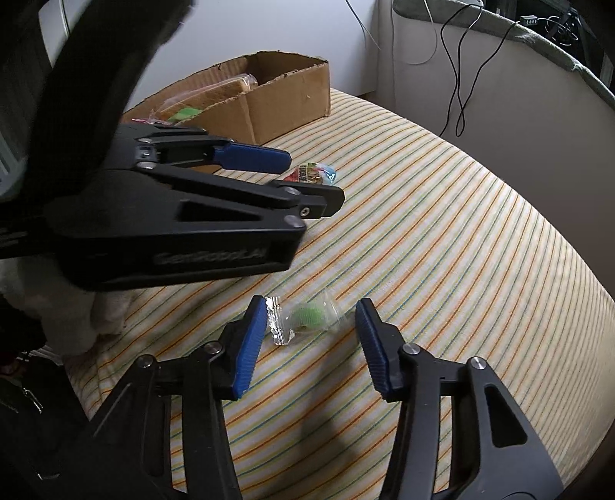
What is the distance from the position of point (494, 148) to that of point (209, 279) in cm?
57.0

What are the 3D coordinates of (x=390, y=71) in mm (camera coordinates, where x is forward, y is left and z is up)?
(471, -214, 445)

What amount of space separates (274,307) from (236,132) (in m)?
0.15

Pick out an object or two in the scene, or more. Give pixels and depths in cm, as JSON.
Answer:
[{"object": "green candy", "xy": [308, 316], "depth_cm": 12.5}]

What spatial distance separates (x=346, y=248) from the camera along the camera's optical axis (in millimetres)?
146

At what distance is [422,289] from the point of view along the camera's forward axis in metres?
0.13

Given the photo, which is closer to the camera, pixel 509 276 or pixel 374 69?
pixel 509 276

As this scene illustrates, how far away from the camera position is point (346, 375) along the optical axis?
0.11 meters

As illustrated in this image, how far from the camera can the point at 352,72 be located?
1.535 ft

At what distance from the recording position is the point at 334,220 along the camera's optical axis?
0.16 m

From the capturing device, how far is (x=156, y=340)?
11.8 cm

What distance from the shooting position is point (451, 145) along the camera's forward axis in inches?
7.72

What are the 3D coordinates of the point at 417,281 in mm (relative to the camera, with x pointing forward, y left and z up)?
(129, -65, -23)

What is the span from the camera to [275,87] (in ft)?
0.56

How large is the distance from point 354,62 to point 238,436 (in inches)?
26.26

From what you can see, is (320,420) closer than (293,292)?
Yes

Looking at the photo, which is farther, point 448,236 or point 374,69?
point 374,69

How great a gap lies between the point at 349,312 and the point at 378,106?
0.803 ft
